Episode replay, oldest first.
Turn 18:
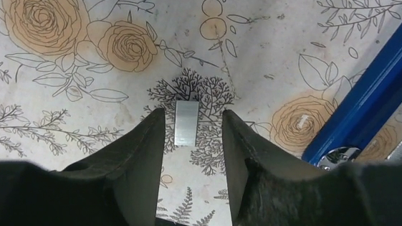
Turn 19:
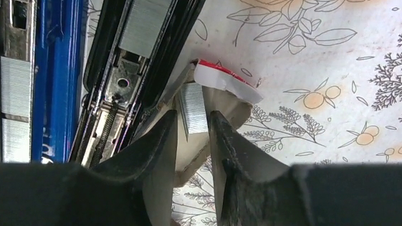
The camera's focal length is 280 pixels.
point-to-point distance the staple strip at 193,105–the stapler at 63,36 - 68 millimeters
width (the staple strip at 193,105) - 12 millimeters
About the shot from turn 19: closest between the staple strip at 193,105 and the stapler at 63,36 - the stapler
